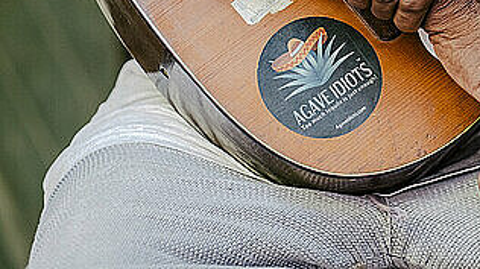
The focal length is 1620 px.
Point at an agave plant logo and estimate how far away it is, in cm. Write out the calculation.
Position in the image: (319, 76)
Edges: (263, 47), (374, 107)
Size in pixels = sqrt((374 - 263)^2 + (107 - 47)^2) = 126 px
Actual size: about 8.2 cm
Depth = focal length * actual size / size in pixels = 1620 * 8.2 / 126 = 105.4 cm
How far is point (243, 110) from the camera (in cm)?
103.6
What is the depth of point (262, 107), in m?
1.041
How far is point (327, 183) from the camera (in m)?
1.043
